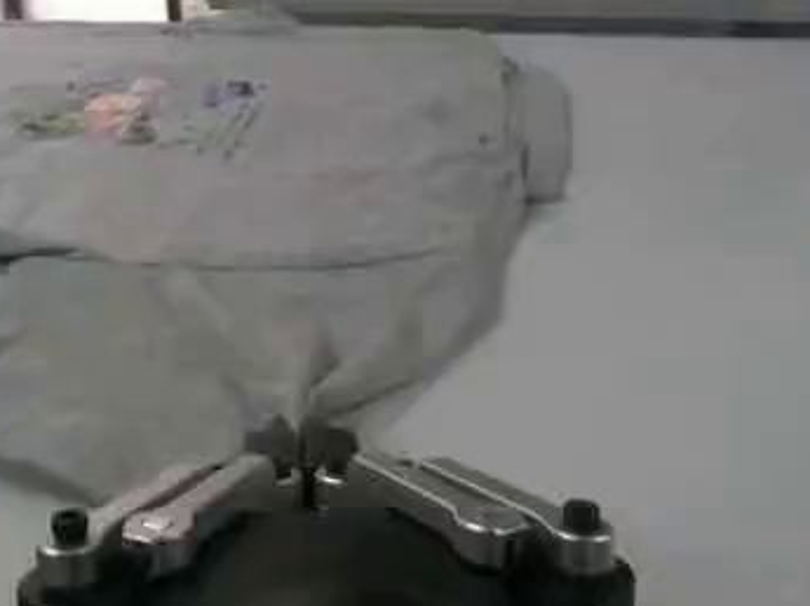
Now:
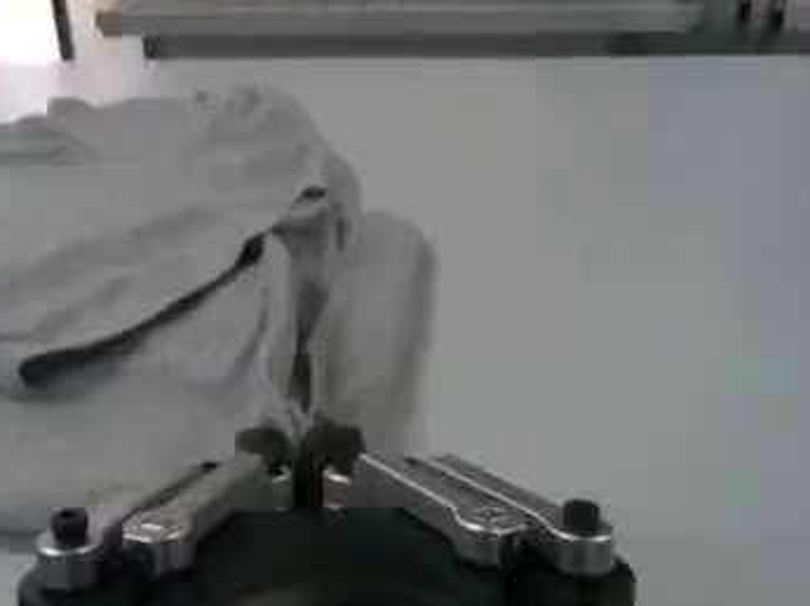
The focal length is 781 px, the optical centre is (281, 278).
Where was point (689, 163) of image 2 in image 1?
out of view
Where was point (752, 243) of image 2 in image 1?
out of view
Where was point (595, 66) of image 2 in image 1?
[752, 50]
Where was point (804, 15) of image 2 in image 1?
out of view
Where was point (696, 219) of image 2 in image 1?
out of view
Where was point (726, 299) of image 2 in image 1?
out of view
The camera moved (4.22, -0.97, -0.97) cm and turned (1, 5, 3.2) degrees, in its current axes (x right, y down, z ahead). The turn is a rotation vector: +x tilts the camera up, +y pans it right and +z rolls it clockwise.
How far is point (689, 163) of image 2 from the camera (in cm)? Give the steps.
In image 1: out of view, so can't triangulate
Depth by eye ≈ 45.7 cm
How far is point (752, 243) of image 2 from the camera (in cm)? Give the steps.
In image 1: out of view, so can't triangulate
Depth by eye ≈ 36.6 cm
